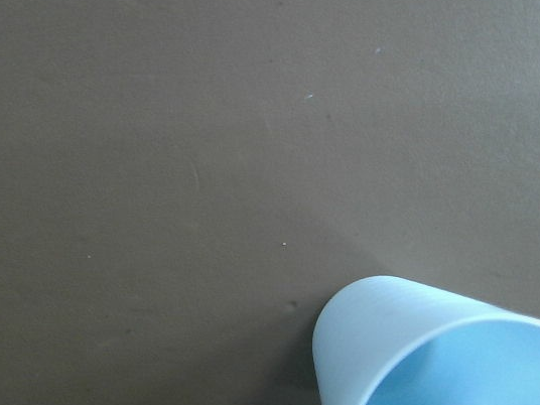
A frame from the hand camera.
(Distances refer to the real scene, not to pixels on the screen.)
range the point at [78, 83] to the point at [72, 88] = 0.3 cm.
Euclidean distance the point at [240, 17] to the point at [197, 208] = 7.7 cm.
the point at [357, 207] camera depth = 19.8 cm.
measured depth of the point at [197, 208] = 19.0 cm.
lens-to-point at [72, 88] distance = 18.1 cm.
